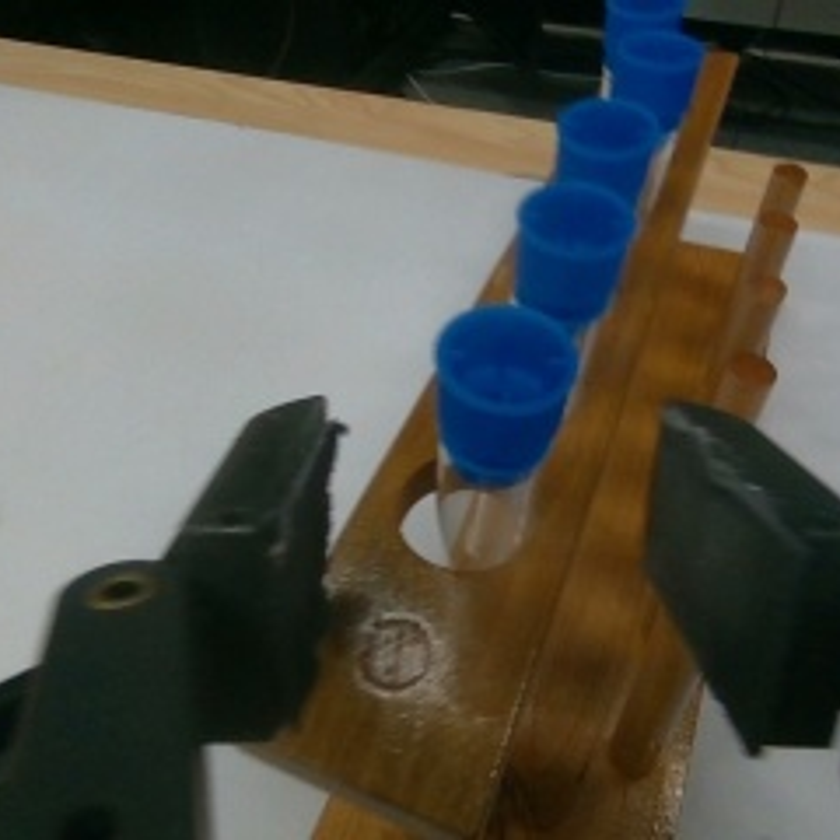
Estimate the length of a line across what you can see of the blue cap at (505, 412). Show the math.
True span: about 1.8 cm
Edges: (505, 306), (505, 484)
Span in the image = 484 - 306 = 178 px
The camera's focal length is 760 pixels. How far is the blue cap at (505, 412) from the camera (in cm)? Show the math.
Depth = focal length * true span / span in the image = 760 * 1.8 / 178 = 7.7 cm
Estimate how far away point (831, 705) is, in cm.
7.0
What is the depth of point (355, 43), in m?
1.624
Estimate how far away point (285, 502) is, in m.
0.075
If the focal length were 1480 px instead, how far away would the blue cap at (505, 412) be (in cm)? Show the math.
Depth = focal length * true span / span in the image = 1480 * 1.8 / 178 = 15.0 cm
